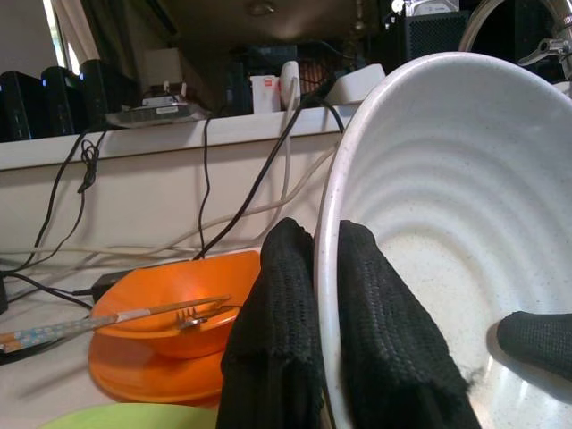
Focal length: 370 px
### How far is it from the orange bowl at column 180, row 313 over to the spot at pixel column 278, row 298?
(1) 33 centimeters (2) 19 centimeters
1

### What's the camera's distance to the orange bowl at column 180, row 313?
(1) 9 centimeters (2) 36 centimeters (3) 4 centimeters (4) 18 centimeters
2

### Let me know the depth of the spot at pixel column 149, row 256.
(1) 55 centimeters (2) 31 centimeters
1

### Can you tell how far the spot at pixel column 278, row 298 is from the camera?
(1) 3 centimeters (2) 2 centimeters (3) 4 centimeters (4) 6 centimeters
4

